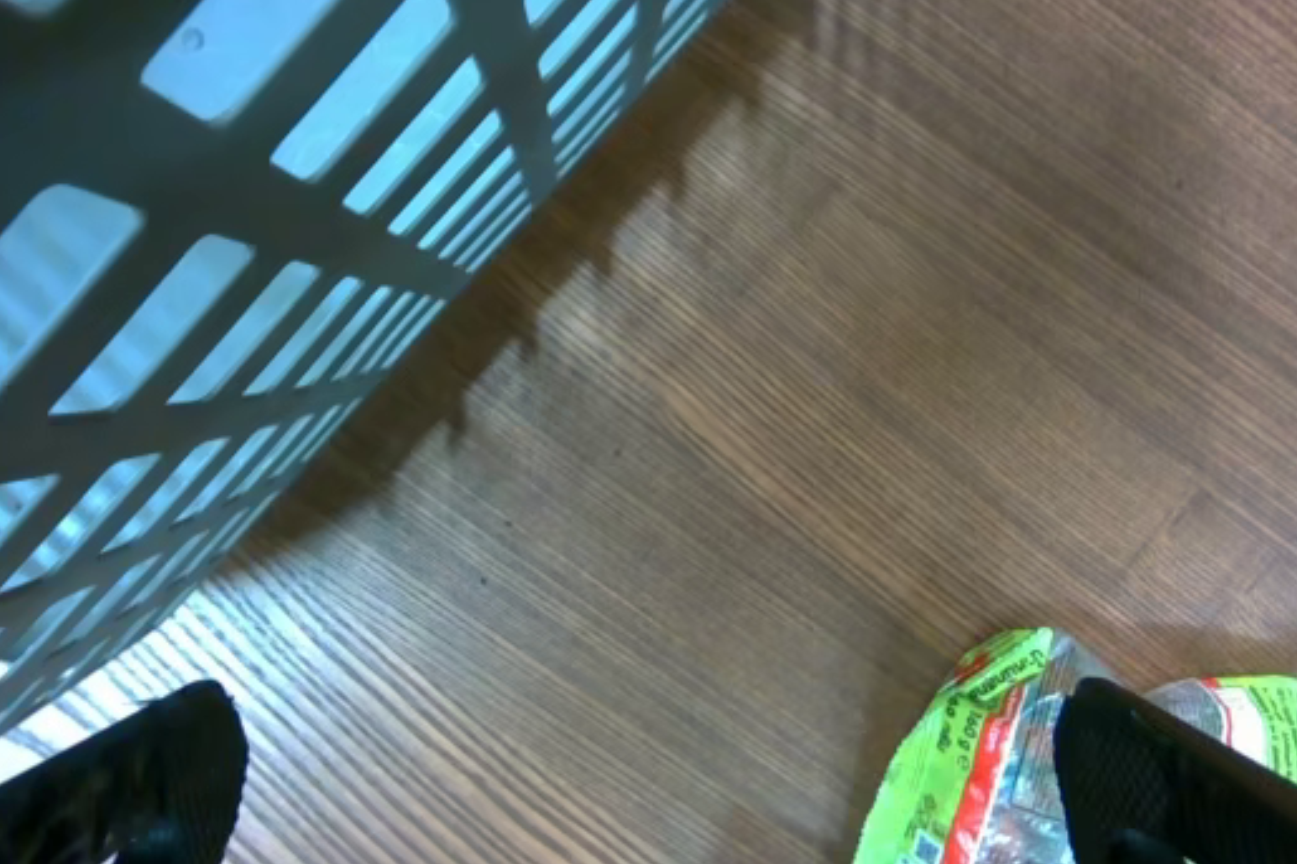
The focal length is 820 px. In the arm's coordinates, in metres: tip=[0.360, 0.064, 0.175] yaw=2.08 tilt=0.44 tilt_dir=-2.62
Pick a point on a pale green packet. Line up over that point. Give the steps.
Pale green packet: pixel (963, 829)
Going straight down, the gripper lands at: (653, 524)
Offset right in the image ≈ 0.099 m
Offset up in the image ≈ -0.092 m
Image right, in the arm's axes = (cos(yaw), sin(yaw)) = (cos(2.08), sin(2.08)) = (-0.487, 0.873)
Image up, in the arm's axes = (-sin(yaw), cos(yaw)) = (-0.873, -0.487)
Move = offset right * image right + offset up * image up = 0.099 * (-0.487, 0.873) + (-0.092) * (-0.873, -0.487) = (0.032, 0.131) m
New position = tip + move = (0.360, 0.064) + (0.032, 0.131) = (0.392, 0.195) m
Distance to move = sqrt(0.032^2 + 0.131^2) = 0.135 m
Lined up already (within 0.02 m)? 0.135 >= 0.02, so no
